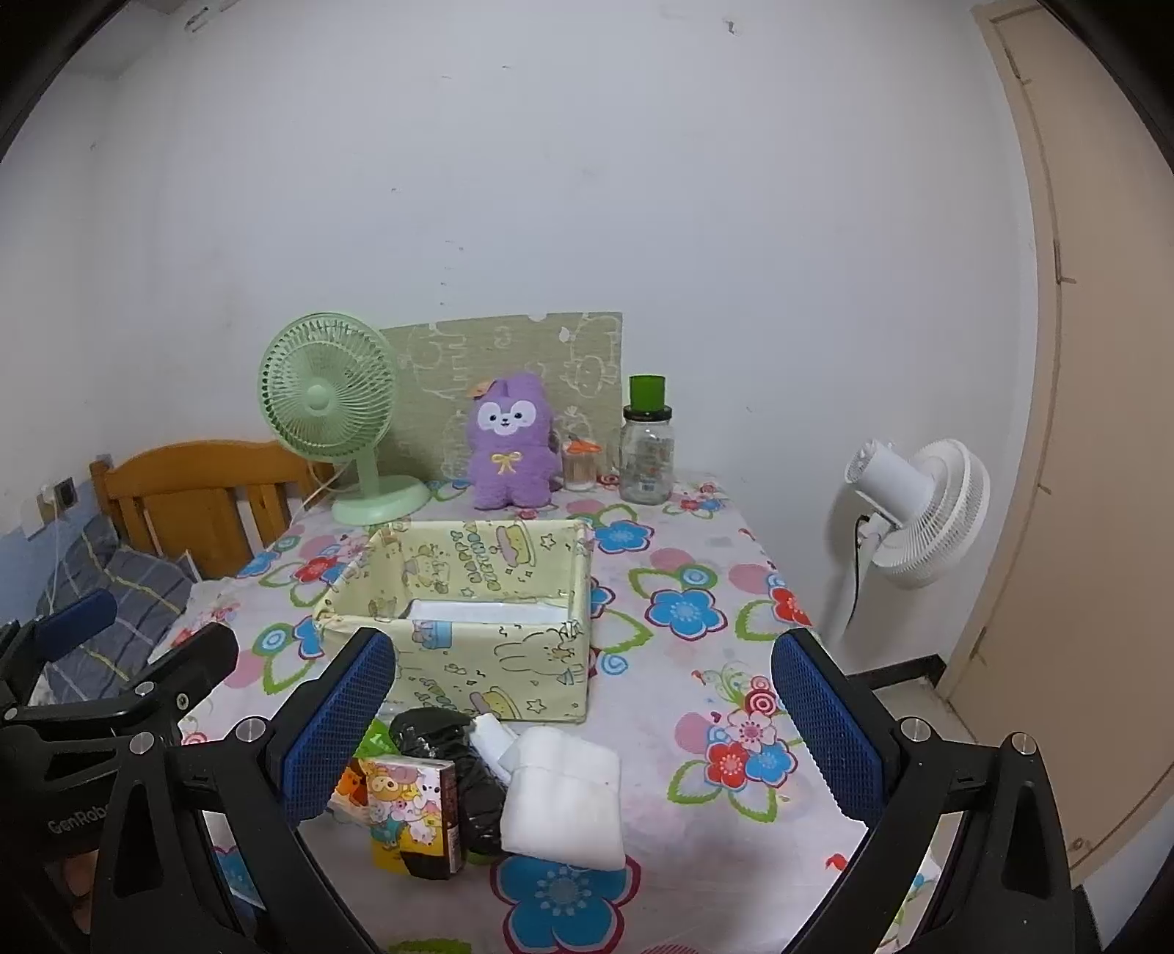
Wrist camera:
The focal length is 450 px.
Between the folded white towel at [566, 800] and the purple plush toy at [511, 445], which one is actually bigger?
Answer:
purple plush toy
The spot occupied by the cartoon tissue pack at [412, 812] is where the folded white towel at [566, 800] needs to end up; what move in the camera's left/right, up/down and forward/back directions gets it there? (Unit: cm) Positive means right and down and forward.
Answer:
(-8.6, 0.2, -2.3)
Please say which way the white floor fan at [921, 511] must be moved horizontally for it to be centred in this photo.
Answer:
left
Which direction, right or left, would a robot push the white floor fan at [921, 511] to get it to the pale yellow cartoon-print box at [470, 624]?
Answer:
left
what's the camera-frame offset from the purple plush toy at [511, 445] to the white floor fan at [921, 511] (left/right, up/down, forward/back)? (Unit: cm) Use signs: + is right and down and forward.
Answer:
(68.5, 10.0, -4.7)
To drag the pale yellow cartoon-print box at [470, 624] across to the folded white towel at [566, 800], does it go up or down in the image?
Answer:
down
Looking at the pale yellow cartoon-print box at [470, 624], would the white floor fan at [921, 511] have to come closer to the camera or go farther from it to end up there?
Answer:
closer
